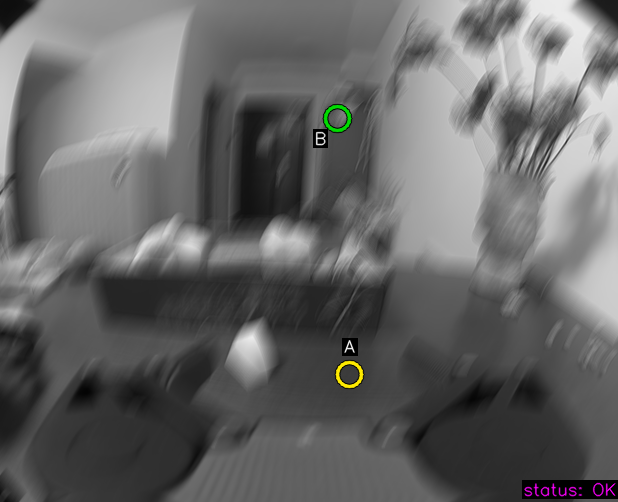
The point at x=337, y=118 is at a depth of 2.64 m.
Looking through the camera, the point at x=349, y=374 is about 0.24 m away.
